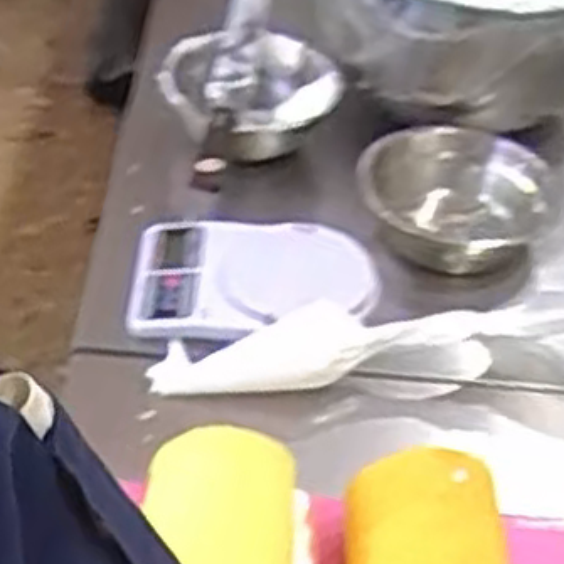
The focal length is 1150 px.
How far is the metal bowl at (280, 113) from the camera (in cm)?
113.6
